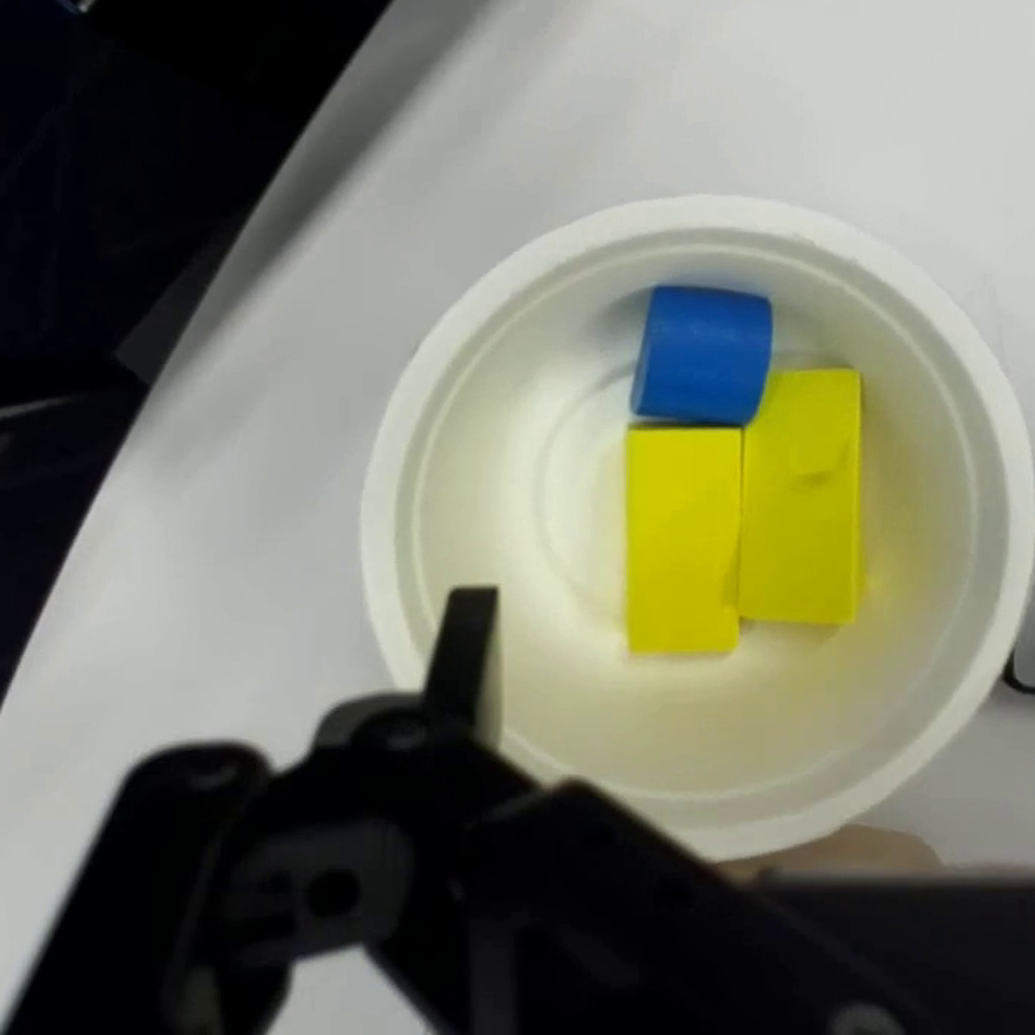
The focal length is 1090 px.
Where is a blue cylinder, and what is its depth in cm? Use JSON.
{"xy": [705, 353], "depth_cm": 26.4}
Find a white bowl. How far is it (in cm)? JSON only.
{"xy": [504, 471], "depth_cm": 29.1}
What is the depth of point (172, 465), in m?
0.291
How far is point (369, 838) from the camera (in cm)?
11.2
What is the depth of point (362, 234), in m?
0.283
